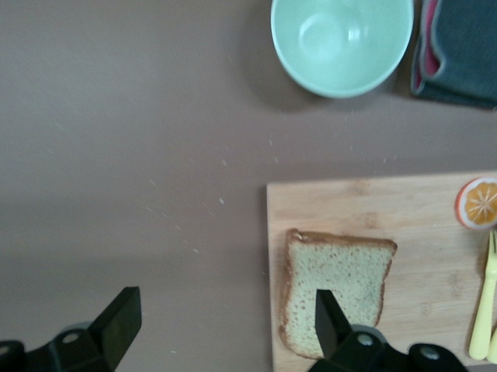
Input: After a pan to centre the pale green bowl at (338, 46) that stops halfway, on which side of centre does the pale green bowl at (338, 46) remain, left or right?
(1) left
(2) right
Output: (2)
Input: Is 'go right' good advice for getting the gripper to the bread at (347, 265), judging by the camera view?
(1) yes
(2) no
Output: (1)
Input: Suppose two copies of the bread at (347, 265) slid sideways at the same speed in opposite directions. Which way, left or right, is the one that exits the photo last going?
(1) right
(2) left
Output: (2)
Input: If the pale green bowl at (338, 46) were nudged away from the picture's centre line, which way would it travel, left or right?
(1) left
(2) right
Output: (2)
